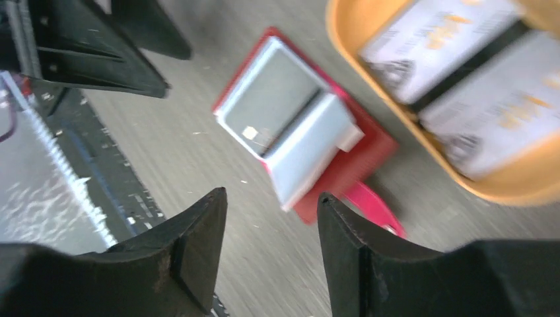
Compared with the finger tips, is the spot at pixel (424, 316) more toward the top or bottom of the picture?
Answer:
The spot at pixel (424, 316) is nearer the bottom of the picture than the finger tips.
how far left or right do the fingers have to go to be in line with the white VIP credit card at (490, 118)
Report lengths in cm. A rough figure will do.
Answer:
Seen from the wrist camera, the white VIP credit card at (490, 118) is offset from the fingertips by 15 centimeters right.
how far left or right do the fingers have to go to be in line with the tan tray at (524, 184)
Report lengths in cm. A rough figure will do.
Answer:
Seen from the wrist camera, the tan tray is offset from the fingertips by 16 centimeters right.
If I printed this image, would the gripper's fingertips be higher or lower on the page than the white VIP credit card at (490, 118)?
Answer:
The gripper's fingertips are lower in the image.
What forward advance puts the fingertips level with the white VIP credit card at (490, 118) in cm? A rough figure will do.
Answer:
Projected onto the approach axis, the distance from the fingertips to the white VIP credit card at (490, 118) comes to 7 centimeters.
